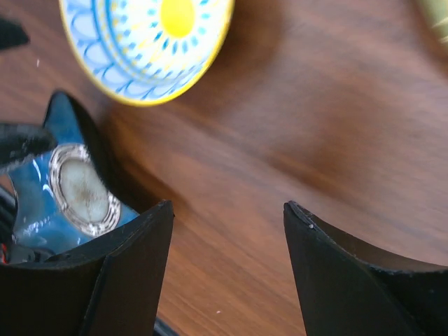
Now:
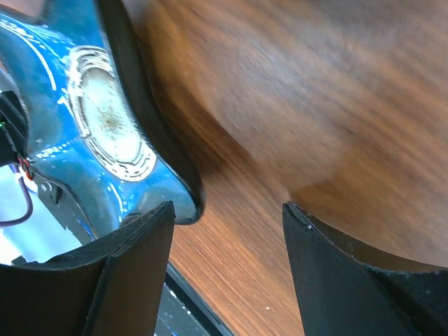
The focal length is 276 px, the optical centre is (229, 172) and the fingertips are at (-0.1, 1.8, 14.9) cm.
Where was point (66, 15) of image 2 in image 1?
[55, 127]
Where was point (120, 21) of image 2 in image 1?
[91, 128]
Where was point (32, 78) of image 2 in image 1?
[23, 172]
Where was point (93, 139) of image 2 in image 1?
[70, 210]
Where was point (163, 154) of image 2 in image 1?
[124, 201]
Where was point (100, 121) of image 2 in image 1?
[76, 194]
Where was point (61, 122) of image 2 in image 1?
[44, 202]
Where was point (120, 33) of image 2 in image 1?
[90, 132]
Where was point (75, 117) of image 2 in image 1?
[55, 196]
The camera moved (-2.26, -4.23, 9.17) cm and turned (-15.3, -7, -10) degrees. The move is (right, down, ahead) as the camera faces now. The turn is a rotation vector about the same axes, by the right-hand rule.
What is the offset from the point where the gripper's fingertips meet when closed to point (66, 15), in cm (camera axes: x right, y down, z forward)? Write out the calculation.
Match in image 1: (55, 127)
Lens distortion: small
Corrected for the turn = (55, 127) rotated by (15.3, 7, 10) degrees = (102, 23)
Parallax in x = 102 - 66 = 36 px
Pixels from centre = 102 - 229 = -127 px
Depth = (focal length * move right - pixels from centre * move ahead) / parallax = (276 * (-2.26) - (-127) * 9.17) / 36 = (-623.76 - (-1164.59)) / 36 = 540.83 / 36 = 15.0 cm
Right of the camera ~ -9.1 cm
Down from the camera ~ -8.7 cm
From the fingertips = (right, down, depth) - fingertips = (-9.1, -8.7, 15.0) - (-0.1, 1.8, 14.9) = (-9.0, -10.5, 0.1) cm
Is that point where the fingertips would close? no
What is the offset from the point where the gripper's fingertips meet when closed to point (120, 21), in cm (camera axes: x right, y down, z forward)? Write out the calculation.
Match in image 1: (91, 128)
Lens distortion: small
Corrected for the turn = (91, 128) rotated by (15.3, 7, 10) degrees = (137, 30)
Parallax in x = 137 - 120 = 17 px
Pixels from centre = 137 - 229 = -92 px
Depth = (focal length * move right - pixels from centre * move ahead) / parallax = (276 * (-2.26) - (-92) * 9.17) / 17 = (-623.76 - (-843.64)) / 17 = 219.88 / 17 = 12.9 cm
Right of the camera ~ -5.2 cm
Down from the camera ~ -7.2 cm
From the fingertips = (right, down, depth) - fingertips = (-5.2, -7.2, 12.9) - (-0.1, 1.8, 14.9) = (-5.1, -9.0, -2.0) cm
Is that point where the fingertips would close? no
